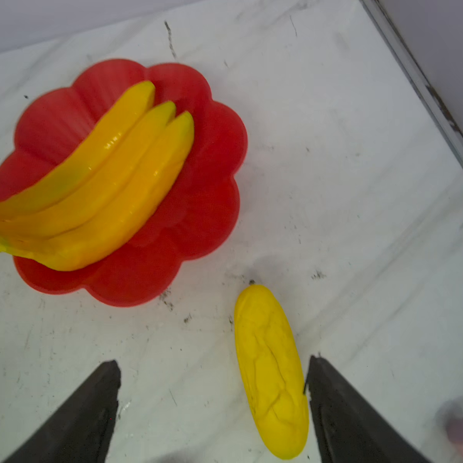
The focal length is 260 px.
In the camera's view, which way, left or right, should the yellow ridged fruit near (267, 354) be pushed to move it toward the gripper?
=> left
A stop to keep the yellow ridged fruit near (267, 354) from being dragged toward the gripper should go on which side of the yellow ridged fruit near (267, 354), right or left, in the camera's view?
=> left
